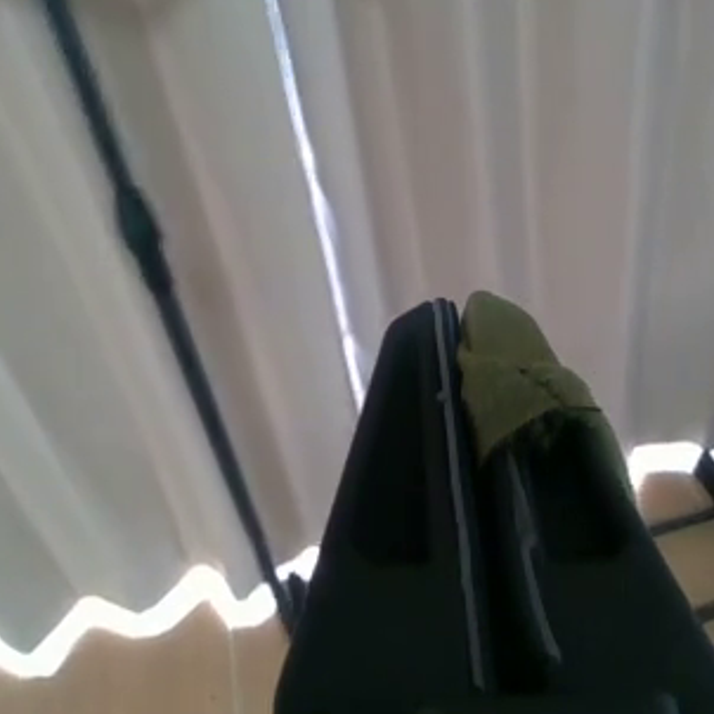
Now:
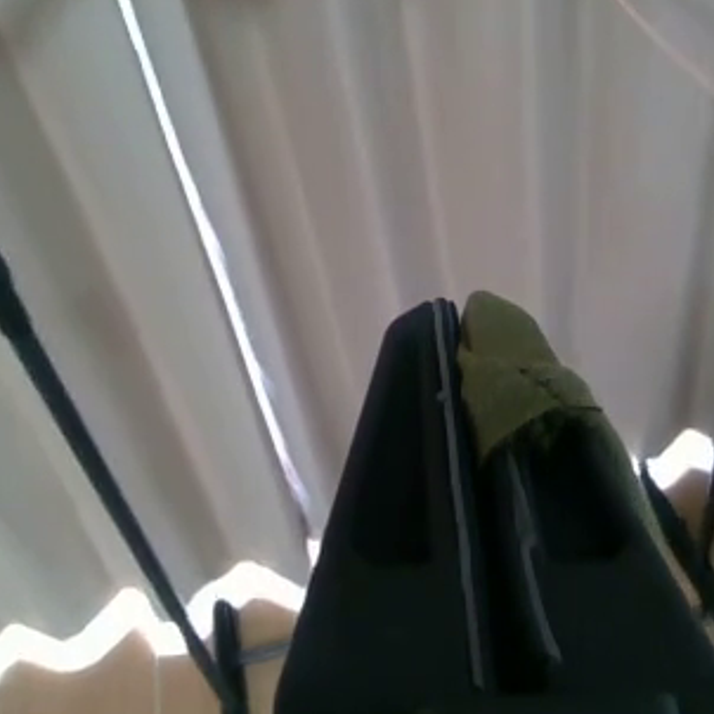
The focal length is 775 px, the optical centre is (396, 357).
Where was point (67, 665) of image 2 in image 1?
[142, 632]
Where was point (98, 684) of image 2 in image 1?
[173, 650]
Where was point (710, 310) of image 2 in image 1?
out of view
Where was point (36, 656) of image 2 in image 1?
[111, 624]
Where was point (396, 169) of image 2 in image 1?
[501, 144]
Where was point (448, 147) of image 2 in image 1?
[550, 125]
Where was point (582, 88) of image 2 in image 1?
[683, 68]
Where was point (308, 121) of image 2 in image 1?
[421, 97]
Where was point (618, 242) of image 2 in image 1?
[702, 222]
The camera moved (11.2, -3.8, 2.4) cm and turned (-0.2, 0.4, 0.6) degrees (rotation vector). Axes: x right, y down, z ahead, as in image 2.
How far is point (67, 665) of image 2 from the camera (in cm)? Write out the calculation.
Same point in image 1: (142, 632)
Lens distortion: small
With the camera's turn undone = (142, 632) rotated by (0.2, -0.4, -0.6) degrees = (139, 632)
Shift in x = 139 - 67 = 72 px
Pixels from centre = 139 - 396 = -257 px
Depth = (focal length · move right - pixels from centre · move ahead) / shift = (775 · 11.2 - (-257) · 2.4) / 72 = (8680 - (-616.8)) / 72 = 9296.8 / 72 = 129.1 cm
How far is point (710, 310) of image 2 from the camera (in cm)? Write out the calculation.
Same point in image 1: out of view, so can't triangulate
Depth ≈ 113.1 cm
